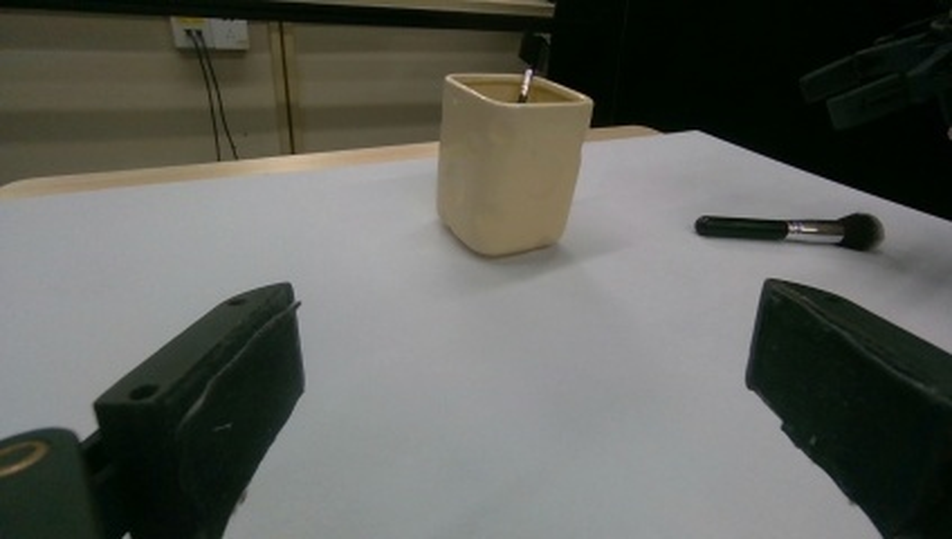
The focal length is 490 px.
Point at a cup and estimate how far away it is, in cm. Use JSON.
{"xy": [513, 162], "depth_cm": 30.2}
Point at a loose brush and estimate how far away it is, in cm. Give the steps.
Pixel: (786, 230)
Edges: (697, 232), (881, 232)
Size in the image = 881 − 697 = 184 px
Actual size ≈ 15.8 cm
Depth = focal length × actual size ÷ size in the image = 490 × 15.8 ÷ 184 = 42.1 cm
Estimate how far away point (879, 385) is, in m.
0.064
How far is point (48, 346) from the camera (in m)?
0.233
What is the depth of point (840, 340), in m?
0.070
